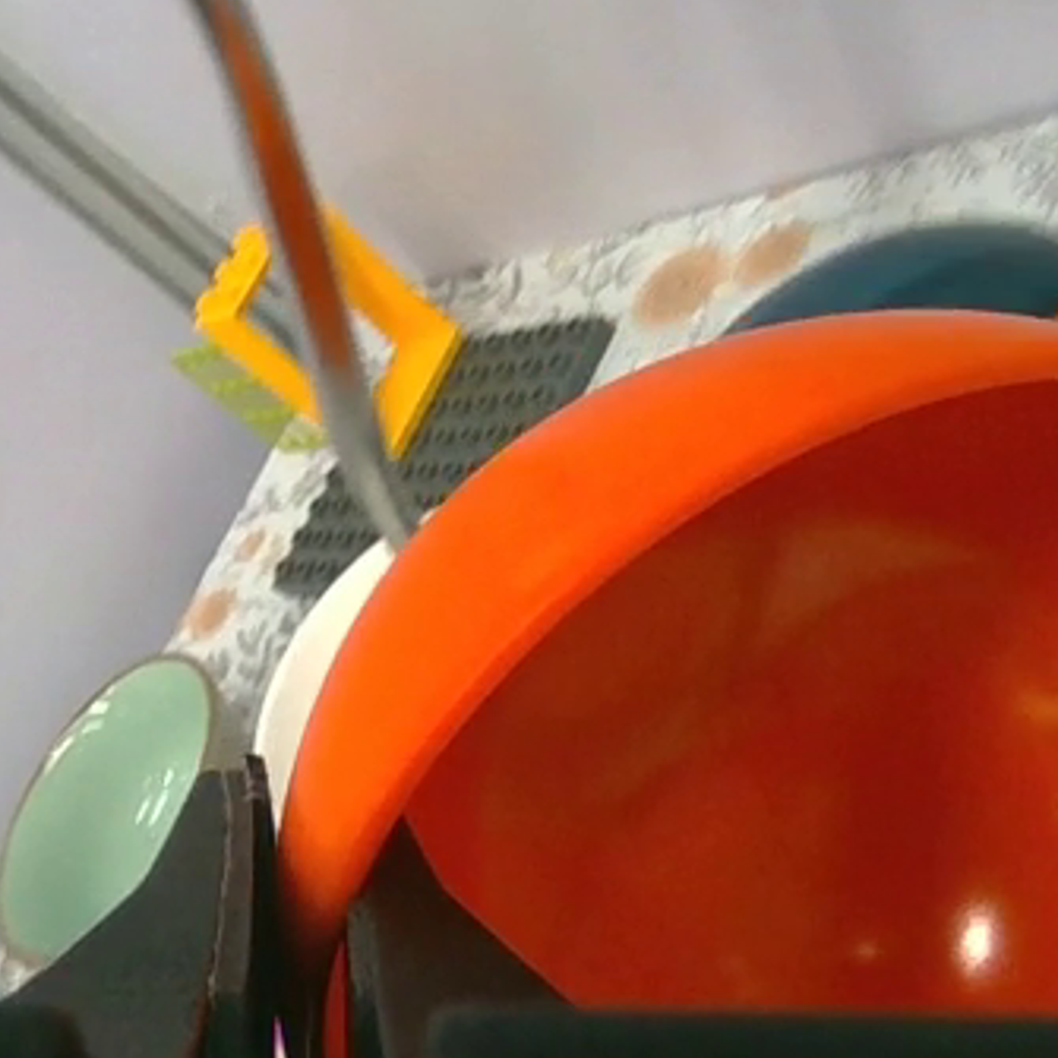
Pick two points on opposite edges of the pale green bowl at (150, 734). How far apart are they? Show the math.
Real size ≈ 11.7 cm
Opposite edges: (1, 934), (207, 673)
Apparent size = √((207 − 1)² + (934 − 673)²) = 333 px
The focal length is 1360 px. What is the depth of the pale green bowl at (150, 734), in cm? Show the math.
Distance from the camera = focal length × real size / apparent size = 1360 × 11.7 / 333 = 47.8 cm
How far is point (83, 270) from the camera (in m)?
0.684
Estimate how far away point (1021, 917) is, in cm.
16.5
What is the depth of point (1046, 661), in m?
0.158
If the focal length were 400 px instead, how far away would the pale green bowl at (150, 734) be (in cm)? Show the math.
Distance from the camera = focal length × real size / apparent size = 400 × 11.7 / 333 = 14.1 cm
